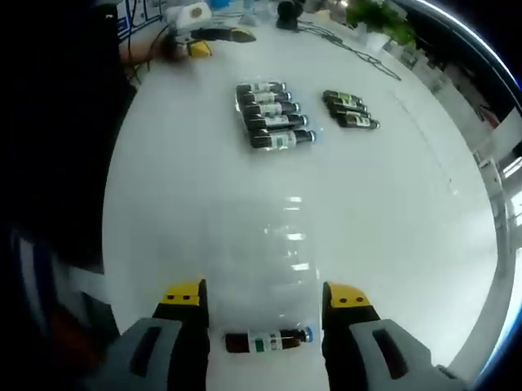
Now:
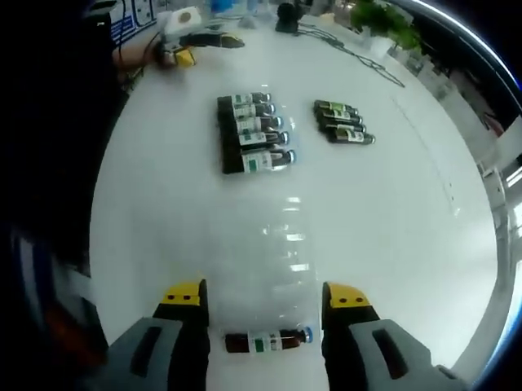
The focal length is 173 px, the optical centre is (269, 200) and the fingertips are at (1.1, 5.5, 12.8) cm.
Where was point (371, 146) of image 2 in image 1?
[376, 131]
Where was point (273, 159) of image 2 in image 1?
[297, 137]
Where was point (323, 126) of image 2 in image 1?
[334, 112]
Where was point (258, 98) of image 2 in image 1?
[274, 87]
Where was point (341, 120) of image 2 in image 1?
[349, 108]
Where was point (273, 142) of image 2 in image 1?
[295, 124]
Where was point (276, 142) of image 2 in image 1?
[297, 124]
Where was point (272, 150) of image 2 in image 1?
[295, 130]
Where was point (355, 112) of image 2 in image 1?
[359, 102]
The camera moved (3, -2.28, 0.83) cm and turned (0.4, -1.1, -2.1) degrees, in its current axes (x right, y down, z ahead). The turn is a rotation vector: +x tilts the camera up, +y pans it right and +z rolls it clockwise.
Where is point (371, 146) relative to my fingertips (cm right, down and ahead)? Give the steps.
Same point in image 1: (376, 131)
Lens distortion: too large to triangulate
Depth ≈ 20.6 cm
Right of the camera ≈ 14.4 cm
Down from the camera ≈ -7.7 cm
Offset = (right, down, depth) - fingertips = (14.4, -7.7, 20.6) - (1.1, 5.5, 12.8) = (13.3, -13.2, 7.8) cm
Is that point where the fingertips would close? no
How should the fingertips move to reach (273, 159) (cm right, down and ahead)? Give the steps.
Same point in image 1: (297, 137)
Lens distortion: small
Corrected for the turn = (297, 137) rotated by (-0.4, 1.1, 2.1) degrees = (303, 139)
Shift in x = 303 - 273 = 30 px
Pixels from centre = 303 - 269 = 34 px
Depth = (focal length × move right - pixels from centre × move ahead) / shift = (173 × 3 - 34 × 0.83) / 30 = (519 - 28.22) / 30 = 490.78 / 30 = 16.4 cm
Right of the camera = (x - centre x) × depth / focal length = (273 - 269) × 16.4 / 173 = 0.4 cm
Down from the camera = (y - centre y) × depth / focal length = (159 - 200) × 16.4 / 173 = -3.9 cm
Offset = (right, down, depth) - fingertips = (0.4, -3.9, 16.4) - (1.1, 5.5, 12.8) = (-0.7, -9.4, 3.6) cm
Is that point where the fingertips would close? no
